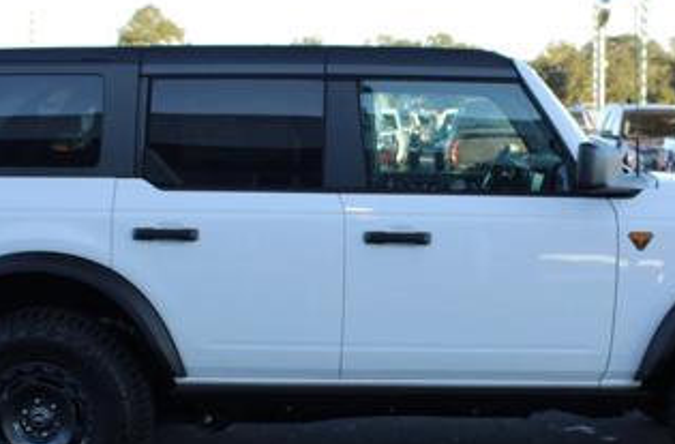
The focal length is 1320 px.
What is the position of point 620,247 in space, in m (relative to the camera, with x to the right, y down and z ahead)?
(1.16, 0.11, 5.39)

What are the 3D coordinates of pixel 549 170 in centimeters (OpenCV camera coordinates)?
(88, -21, 548)

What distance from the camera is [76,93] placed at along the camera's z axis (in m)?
5.60

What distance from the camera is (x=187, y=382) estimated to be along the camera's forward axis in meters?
5.53

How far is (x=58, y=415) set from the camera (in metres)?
5.59

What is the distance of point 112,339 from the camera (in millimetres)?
5563

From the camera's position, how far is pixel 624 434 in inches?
276

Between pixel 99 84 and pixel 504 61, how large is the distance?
1.69 m

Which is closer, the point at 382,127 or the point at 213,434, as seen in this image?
the point at 382,127

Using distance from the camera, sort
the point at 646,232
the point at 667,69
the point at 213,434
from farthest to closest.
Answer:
the point at 667,69 > the point at 213,434 > the point at 646,232

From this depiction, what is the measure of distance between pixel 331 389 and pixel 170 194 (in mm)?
1042

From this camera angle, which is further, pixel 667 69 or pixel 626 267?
pixel 667 69

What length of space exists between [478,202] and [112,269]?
1.53 m

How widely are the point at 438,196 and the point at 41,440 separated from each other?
195cm

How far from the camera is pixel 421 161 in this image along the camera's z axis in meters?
5.51

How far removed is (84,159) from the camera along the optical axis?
5549 millimetres

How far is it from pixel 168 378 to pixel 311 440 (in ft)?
5.11

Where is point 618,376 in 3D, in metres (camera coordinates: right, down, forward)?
(1.17, 0.64, 5.47)

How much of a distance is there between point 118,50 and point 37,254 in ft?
3.02

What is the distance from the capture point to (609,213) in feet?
17.7

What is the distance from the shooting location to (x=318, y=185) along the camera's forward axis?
5465mm

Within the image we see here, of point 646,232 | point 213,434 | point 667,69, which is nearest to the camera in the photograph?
point 646,232

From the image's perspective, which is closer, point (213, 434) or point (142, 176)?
point (142, 176)
